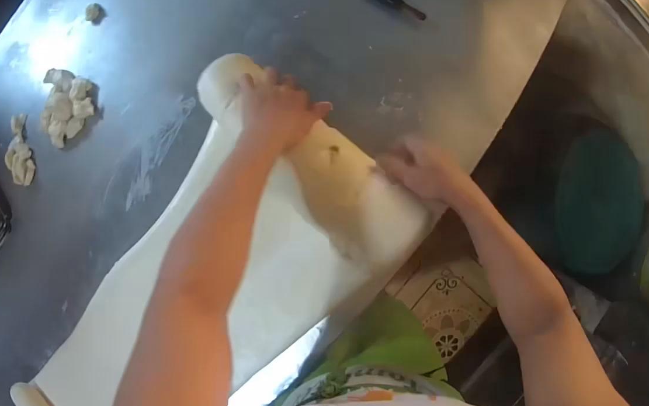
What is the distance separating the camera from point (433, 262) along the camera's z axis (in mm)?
1441

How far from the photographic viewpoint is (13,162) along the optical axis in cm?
58.1

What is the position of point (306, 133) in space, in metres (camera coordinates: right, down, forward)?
(-0.026, -0.101, 0.515)

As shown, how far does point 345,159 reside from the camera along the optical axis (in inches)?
20.35

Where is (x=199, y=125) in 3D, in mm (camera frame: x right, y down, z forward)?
(-225, -139, 611)

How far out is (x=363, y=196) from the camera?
502mm

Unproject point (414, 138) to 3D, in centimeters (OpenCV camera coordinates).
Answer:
(14.8, -10.2, 56.9)

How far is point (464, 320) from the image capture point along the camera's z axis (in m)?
1.464

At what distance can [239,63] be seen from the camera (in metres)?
0.516

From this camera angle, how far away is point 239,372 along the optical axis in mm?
575

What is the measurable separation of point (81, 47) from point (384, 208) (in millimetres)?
725

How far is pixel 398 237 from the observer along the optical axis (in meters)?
0.475

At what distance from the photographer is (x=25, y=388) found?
571 millimetres
